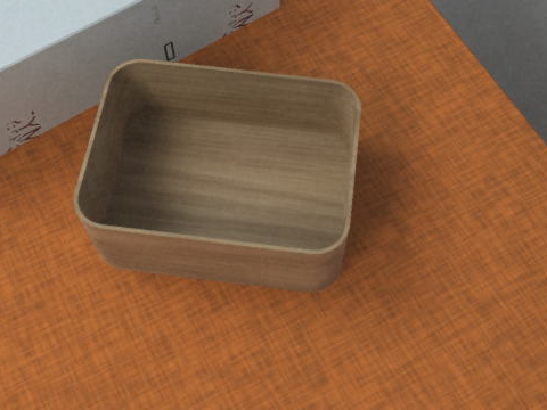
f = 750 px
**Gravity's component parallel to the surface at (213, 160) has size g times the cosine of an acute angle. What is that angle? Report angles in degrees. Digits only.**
90

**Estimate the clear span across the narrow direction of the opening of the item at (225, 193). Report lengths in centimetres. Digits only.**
7.6

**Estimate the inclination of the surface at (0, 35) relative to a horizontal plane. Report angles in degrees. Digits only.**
0

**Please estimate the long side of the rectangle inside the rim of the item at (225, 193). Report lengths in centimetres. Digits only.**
10.3

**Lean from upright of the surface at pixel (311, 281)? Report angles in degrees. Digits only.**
0

